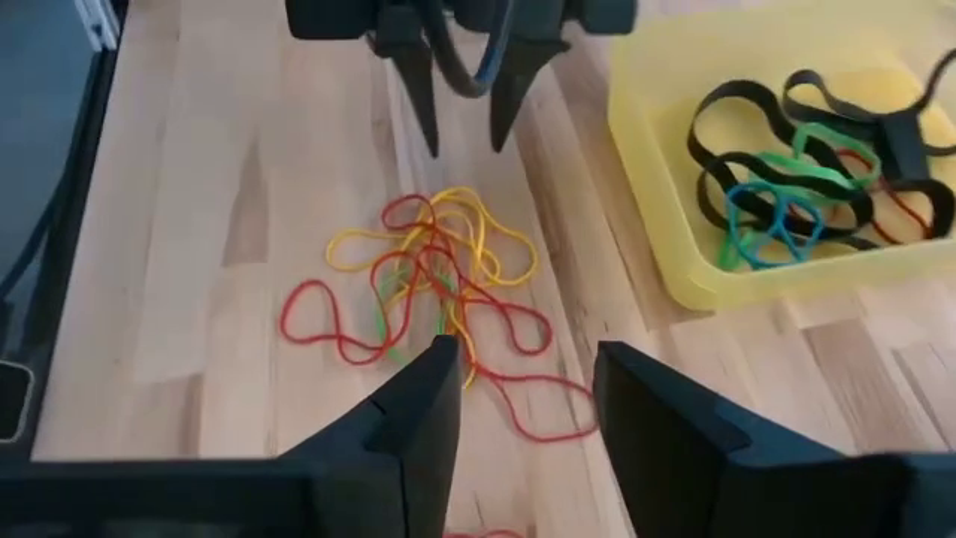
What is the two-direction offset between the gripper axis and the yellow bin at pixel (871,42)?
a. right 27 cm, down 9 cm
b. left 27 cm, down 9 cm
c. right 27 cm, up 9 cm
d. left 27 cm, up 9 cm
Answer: c. right 27 cm, up 9 cm
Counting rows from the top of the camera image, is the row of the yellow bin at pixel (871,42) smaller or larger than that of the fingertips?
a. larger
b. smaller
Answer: b. smaller
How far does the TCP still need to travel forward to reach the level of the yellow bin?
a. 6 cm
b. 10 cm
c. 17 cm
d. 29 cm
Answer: d. 29 cm
